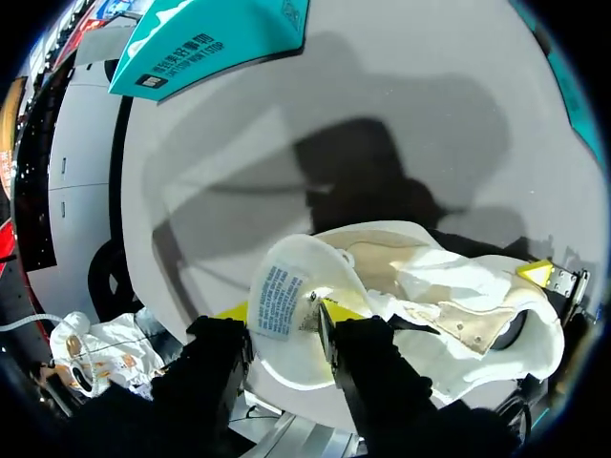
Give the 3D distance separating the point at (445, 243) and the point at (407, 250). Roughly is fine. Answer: 5 cm
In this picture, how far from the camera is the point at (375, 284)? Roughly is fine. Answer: 16 cm
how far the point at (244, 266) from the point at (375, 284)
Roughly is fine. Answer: 17 cm
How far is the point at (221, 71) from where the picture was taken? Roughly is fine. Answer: 23 cm
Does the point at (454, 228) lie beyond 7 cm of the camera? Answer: Yes
